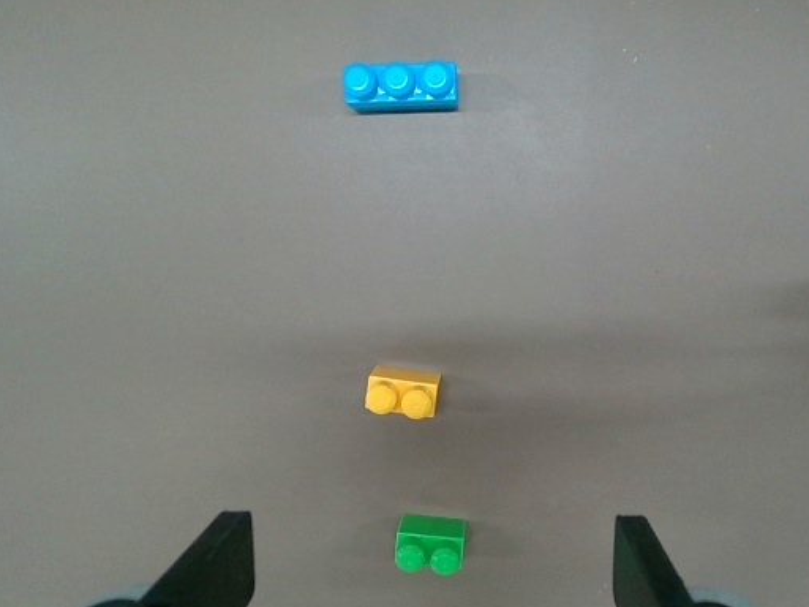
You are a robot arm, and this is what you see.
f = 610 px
Prompt: Is the direct distance between the green brick @ (430,541) and the gripper's fingertips over 23 cm?
Response: yes

Prompt: In the image, does the yellow block @ (395,391) appear up or down from the blue three-stud brick @ (398,87)?
Response: down

Prompt: Please indicate whether the gripper jaws are to the right or left of the blue three-stud brick @ (398,87) in the image.
Response: right

